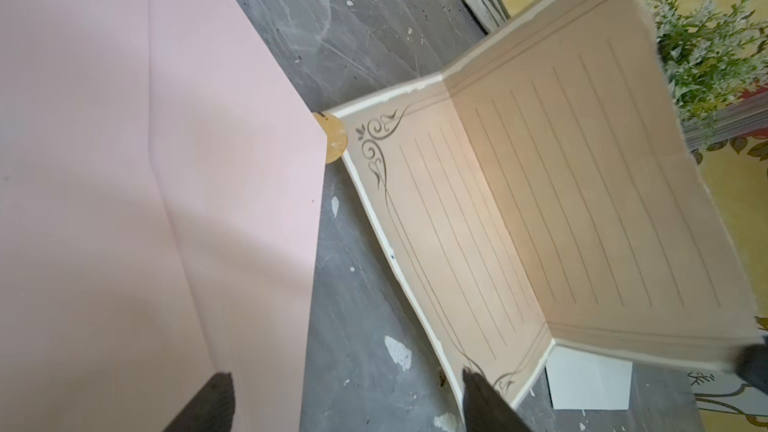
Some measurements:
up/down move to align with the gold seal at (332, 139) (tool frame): 4cm up.
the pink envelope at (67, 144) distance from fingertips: 12cm.
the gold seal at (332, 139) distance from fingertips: 10cm.
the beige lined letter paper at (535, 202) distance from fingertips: 20cm.
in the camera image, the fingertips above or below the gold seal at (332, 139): Below.
